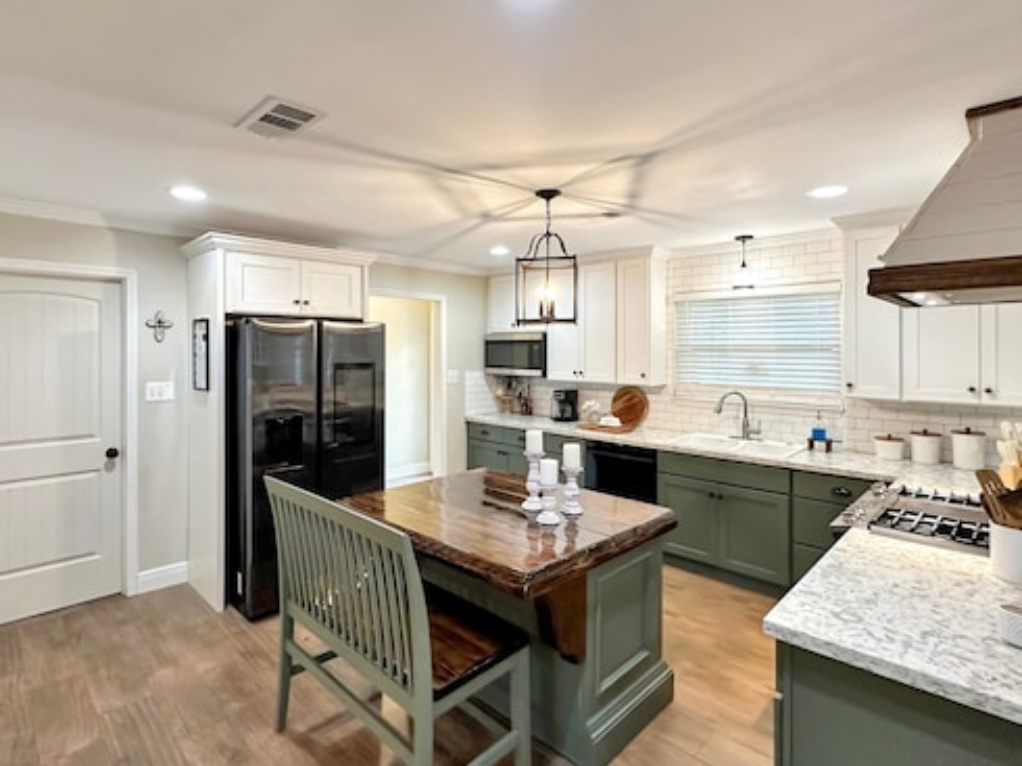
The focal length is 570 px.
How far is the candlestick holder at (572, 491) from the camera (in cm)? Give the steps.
Edge pixels: (572, 468), (572, 516)
Actual size: about 21.2 cm
Apparent size = 516 - 468 = 48 px
Distance from the camera = focal length * actual size / apparent size = 570 * 21.2 / 48 = 251.8 cm
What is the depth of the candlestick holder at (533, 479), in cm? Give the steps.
Edge pixels: (533, 452), (531, 514)
Actual size: about 26.8 cm
Apparent size = sqrt((533 - 531)^2 + (514 - 452)^2) = 62 px
Distance from the camera = focal length * actual size / apparent size = 570 * 26.8 / 62 = 246.4 cm
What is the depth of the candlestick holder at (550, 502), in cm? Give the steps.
Edge pixels: (548, 485), (549, 526)
Actual size: about 16.7 cm
Apparent size = sqrt((549 - 548)^2 + (526 - 485)^2) = 41 px
Distance from the camera = focal length * actual size / apparent size = 570 * 16.7 / 41 = 232.2 cm
